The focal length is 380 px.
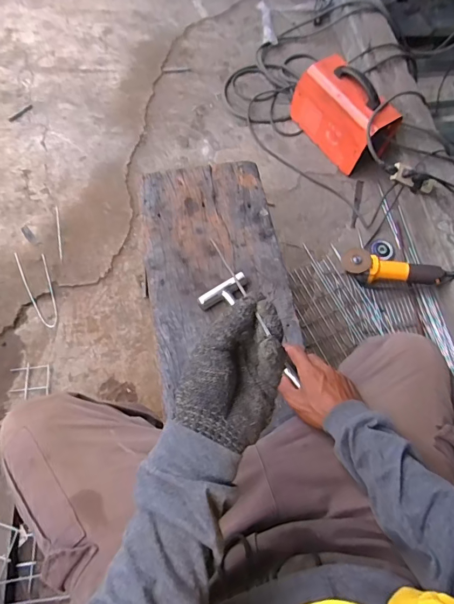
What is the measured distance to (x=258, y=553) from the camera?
1.324ft

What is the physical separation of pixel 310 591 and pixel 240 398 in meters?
0.190

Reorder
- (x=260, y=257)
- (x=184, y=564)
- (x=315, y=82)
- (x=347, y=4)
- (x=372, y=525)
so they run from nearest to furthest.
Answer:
(x=184, y=564), (x=372, y=525), (x=260, y=257), (x=315, y=82), (x=347, y=4)

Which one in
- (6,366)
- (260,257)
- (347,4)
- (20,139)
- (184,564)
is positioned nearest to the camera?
(184,564)

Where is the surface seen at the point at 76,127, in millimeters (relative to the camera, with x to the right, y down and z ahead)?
(-534, -620, 1328)

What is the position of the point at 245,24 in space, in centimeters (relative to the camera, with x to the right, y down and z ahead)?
(7.5, -112.4, 151.7)

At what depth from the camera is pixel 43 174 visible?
1256 millimetres

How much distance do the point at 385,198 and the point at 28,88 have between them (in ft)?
4.439

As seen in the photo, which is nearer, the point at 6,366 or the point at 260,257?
the point at 260,257

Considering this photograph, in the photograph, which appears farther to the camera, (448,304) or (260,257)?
(448,304)

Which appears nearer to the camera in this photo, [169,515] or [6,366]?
[169,515]

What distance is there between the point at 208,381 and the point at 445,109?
208.2cm

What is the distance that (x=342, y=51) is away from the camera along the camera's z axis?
1483 millimetres

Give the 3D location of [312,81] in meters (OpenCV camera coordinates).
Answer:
(0.271, -0.703, 1.191)

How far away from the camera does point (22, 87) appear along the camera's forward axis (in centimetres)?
140.0

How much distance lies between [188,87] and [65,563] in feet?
4.904

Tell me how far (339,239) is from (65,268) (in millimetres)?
848

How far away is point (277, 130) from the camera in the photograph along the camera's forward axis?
1.344m

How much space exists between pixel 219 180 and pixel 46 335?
0.661m

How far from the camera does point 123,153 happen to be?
1282 mm

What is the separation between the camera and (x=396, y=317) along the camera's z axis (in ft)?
3.610

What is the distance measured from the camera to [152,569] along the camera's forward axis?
0.888 feet

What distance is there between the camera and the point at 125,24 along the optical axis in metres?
1.524
